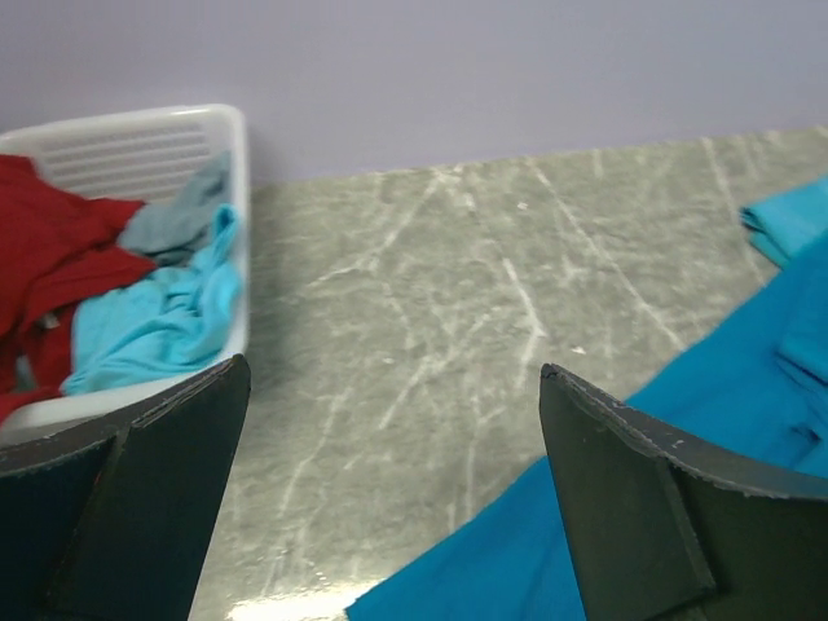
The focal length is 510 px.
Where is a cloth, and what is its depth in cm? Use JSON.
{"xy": [157, 329], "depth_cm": 36.2}
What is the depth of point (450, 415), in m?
0.43
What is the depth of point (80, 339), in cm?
39.3
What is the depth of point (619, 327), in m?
0.48
